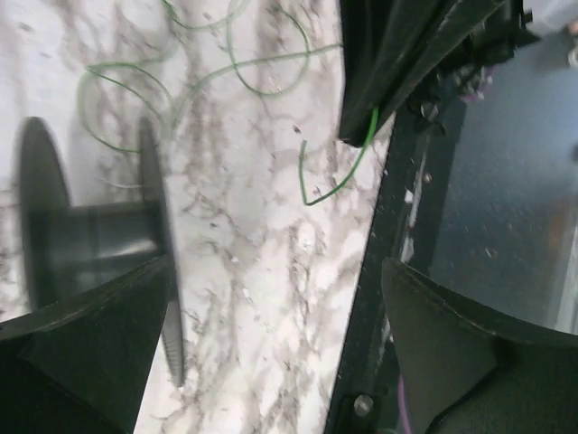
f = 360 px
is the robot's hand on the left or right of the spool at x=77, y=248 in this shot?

Right

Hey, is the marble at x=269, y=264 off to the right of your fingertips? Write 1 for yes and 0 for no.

0

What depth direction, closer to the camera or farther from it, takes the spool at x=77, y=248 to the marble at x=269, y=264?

Farther

